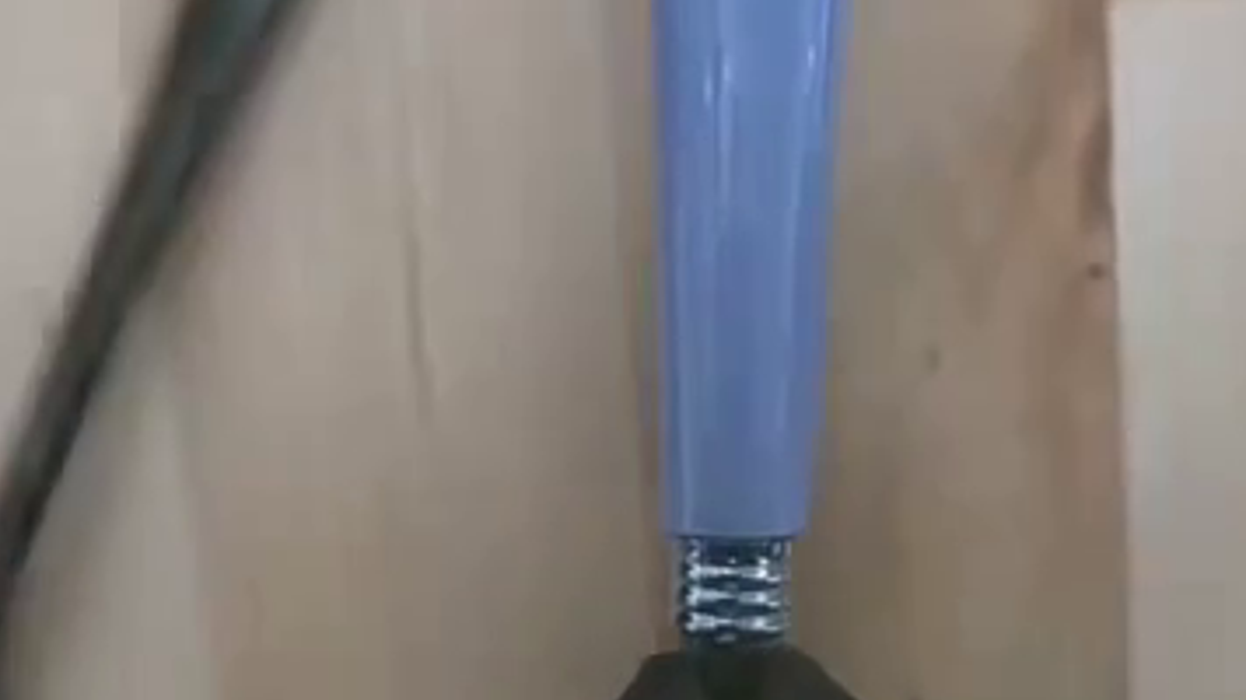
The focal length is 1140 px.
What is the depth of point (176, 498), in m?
0.114
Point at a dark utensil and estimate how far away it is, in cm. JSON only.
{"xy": [82, 365], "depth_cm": 11.2}
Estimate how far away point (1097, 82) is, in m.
0.101
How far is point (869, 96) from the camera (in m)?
0.103
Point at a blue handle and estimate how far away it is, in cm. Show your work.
Position in the image: (736, 190)
Endpoints: (663, 204), (827, 204)
Apparent size = 827 − 663 = 164 px
Actual size ≈ 1.4 cm
Depth = focal length × actual size / apparent size = 1140 × 1.4 / 164 = 9.7 cm
